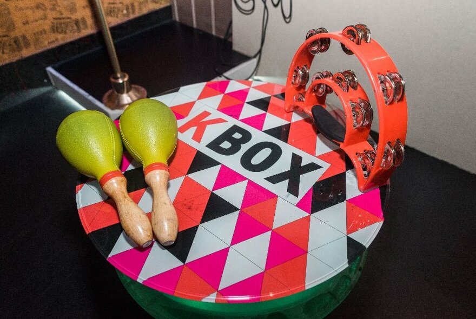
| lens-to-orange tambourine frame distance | 669 mm |
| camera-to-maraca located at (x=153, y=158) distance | 648 mm |
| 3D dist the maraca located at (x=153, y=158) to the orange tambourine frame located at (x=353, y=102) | 253 mm |
